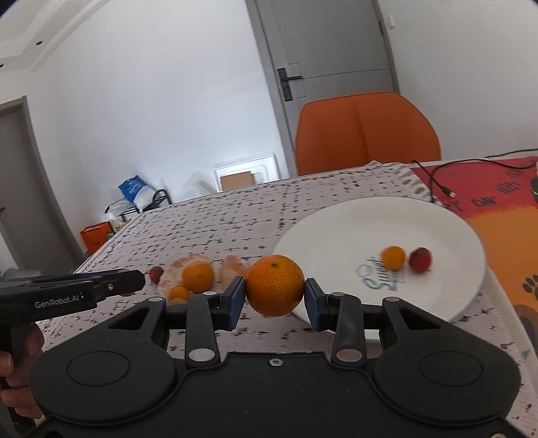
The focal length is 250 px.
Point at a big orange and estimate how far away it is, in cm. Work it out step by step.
Pixel: (275, 280)
Opposite edges: (275, 254), (275, 316)
Size in the image = 316 - 254 = 62 px
Real size ≈ 3.4 cm
Distance from the camera = focal length * real size / size in the image = 250 * 3.4 / 62 = 13.7 cm
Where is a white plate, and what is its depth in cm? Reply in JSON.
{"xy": [337, 245], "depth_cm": 27.7}
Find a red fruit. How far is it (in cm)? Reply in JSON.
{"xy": [421, 257], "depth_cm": 20.4}
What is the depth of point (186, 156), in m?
1.81
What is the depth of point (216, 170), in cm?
182.1
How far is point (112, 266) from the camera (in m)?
0.38
